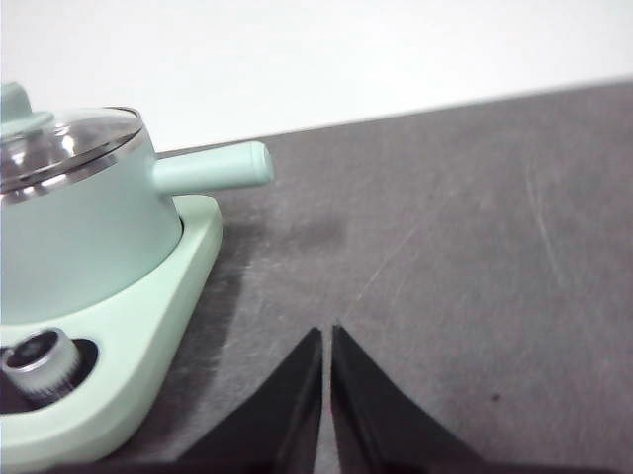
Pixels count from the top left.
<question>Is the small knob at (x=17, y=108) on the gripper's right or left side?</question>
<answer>For the small knob at (x=17, y=108), it's left.</answer>
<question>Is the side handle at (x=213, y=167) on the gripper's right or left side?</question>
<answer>For the side handle at (x=213, y=167), it's left.</answer>
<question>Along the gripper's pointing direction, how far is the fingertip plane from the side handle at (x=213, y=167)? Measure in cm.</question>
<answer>The side handle at (x=213, y=167): 19.6 cm.</answer>
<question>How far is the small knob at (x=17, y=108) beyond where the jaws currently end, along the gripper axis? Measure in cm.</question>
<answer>19.4 cm.</answer>
